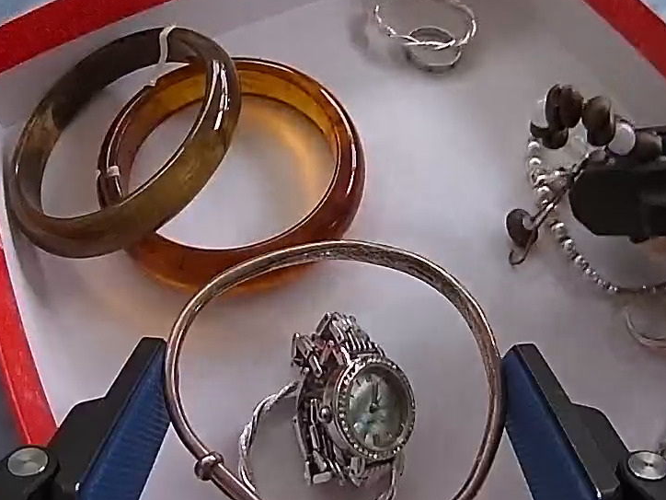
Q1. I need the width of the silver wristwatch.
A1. I'd say 2.6 centimeters.

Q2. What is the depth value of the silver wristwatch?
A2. Somewhere near 11.6 centimeters.

